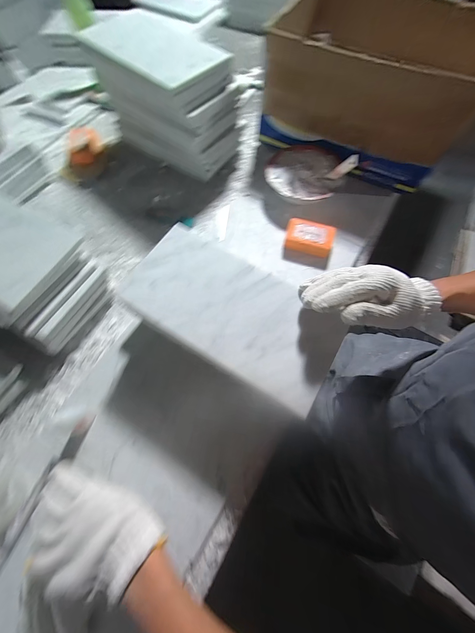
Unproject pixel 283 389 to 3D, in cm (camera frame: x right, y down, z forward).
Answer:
(5.6, 8.8, 28.7)

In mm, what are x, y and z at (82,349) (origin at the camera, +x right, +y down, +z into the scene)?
(-288, 62, 438)

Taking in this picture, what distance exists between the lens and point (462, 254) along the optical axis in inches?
49.97

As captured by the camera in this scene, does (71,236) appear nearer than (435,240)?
Yes

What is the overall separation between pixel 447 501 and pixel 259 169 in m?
0.67

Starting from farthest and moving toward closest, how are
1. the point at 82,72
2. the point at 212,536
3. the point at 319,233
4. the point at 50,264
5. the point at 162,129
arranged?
the point at 82,72 > the point at 162,129 > the point at 319,233 > the point at 50,264 > the point at 212,536

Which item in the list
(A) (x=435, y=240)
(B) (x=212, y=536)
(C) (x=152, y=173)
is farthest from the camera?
(A) (x=435, y=240)

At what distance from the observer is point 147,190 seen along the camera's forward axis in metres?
0.59

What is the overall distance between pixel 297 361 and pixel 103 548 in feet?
0.93

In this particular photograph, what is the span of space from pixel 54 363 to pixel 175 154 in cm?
53.4

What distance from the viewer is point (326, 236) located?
1.556 ft

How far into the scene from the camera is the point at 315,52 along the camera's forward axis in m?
0.43

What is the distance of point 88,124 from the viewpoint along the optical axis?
2.289 feet

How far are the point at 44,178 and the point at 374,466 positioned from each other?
0.92 m

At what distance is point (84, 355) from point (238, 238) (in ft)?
1.25

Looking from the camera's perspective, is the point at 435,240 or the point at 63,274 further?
the point at 435,240

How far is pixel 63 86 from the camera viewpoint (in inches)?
31.77

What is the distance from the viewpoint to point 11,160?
0.53 m

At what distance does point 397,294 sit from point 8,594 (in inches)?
24.15

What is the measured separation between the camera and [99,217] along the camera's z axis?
0.56m

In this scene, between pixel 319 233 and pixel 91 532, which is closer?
pixel 91 532

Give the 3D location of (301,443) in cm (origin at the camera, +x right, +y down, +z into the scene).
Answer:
(11.2, 22.4, 41.5)

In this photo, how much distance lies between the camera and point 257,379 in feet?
0.96
